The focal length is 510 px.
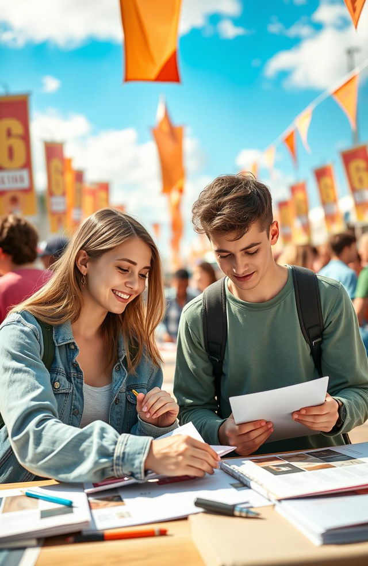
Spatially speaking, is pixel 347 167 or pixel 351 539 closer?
pixel 351 539

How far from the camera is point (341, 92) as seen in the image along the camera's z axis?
226 inches

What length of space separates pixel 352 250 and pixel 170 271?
141 ft

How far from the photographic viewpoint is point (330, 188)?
1281cm

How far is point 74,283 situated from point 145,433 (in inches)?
22.4

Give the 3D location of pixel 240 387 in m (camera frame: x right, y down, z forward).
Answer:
(0.21, 0.39, 1.90)

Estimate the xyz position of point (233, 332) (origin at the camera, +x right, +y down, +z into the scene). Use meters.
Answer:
(0.18, 0.18, 1.88)

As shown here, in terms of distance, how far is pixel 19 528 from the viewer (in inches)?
40.5

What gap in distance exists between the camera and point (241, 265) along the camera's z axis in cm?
179

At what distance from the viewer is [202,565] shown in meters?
0.93

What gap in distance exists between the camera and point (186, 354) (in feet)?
6.28

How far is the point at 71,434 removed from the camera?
1.27 m

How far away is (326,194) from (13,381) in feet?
40.8

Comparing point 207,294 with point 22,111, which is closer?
point 207,294

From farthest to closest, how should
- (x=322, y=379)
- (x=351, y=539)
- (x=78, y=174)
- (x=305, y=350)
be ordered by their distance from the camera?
(x=78, y=174) > (x=305, y=350) > (x=322, y=379) > (x=351, y=539)

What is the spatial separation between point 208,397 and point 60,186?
864 cm

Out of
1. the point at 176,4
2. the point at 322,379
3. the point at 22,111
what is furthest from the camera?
the point at 22,111

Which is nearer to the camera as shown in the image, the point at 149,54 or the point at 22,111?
the point at 149,54

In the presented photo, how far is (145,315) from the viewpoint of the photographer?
6.57ft

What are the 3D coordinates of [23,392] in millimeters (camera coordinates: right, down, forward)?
(-432, 293, 1363)

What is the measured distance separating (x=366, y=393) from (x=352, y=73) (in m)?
4.73

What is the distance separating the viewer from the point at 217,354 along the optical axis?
1867 millimetres

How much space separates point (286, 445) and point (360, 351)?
1.44 ft
